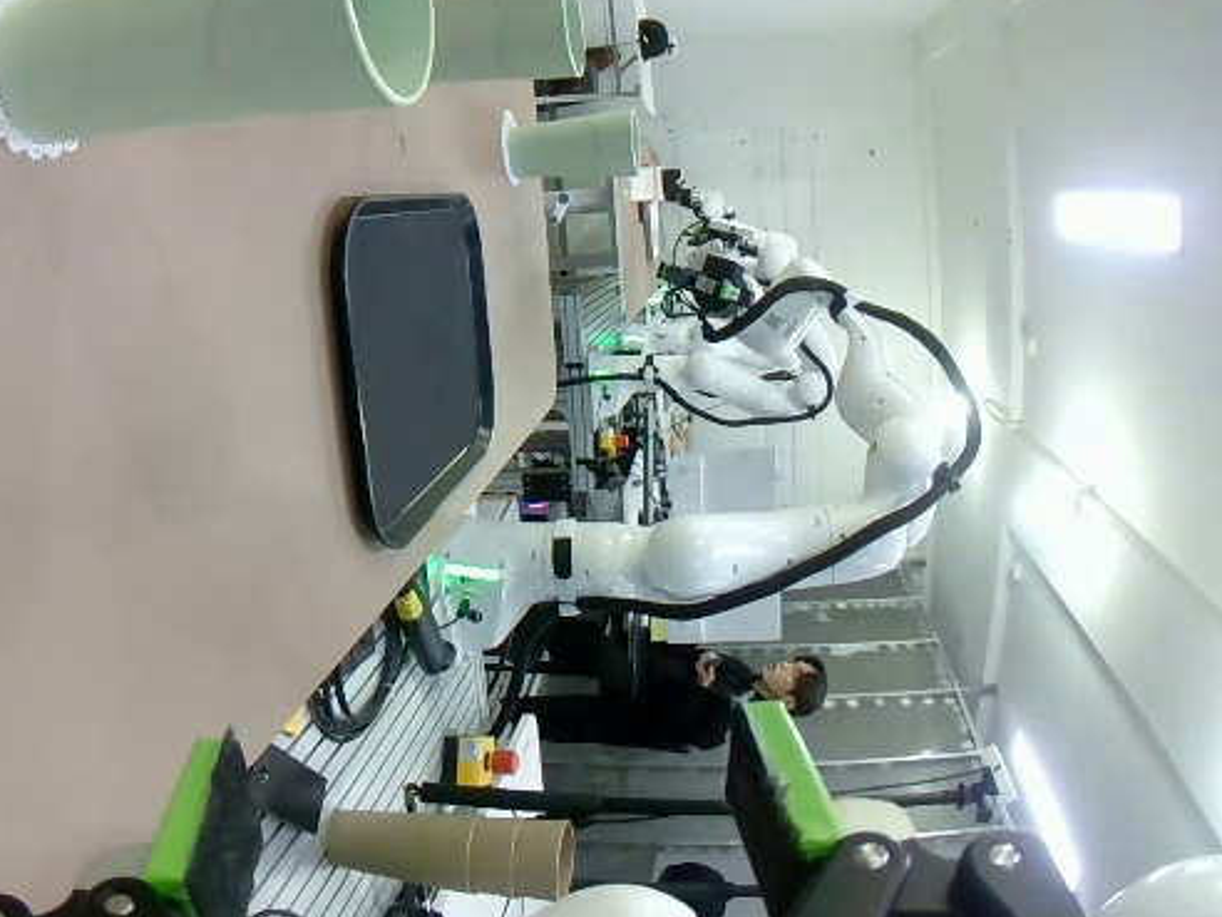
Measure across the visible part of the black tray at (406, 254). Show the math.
Real size ≈ 26.6 cm
Edge pixels: (400, 197), (429, 521)
Apparent size = √((429 - 400)² + (521 - 197)²) = 325 px
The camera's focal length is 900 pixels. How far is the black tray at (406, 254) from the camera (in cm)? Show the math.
Depth = focal length · real size / apparent size = 900 · 26.6 / 325 = 73.7 cm
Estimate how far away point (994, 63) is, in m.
3.466
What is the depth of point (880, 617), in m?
4.712
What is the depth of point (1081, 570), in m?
3.017
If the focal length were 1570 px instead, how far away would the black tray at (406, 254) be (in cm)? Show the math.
Depth = focal length · real size / apparent size = 1570 · 26.6 / 325 = 128.5 cm
